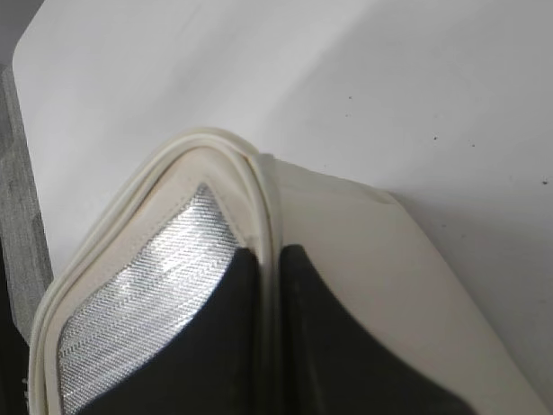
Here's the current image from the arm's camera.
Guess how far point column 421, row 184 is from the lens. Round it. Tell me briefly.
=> It's 22 cm away.
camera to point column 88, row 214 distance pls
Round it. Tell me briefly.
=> It's 42 cm away.
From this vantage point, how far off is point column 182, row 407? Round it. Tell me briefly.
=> It's 6 cm away.
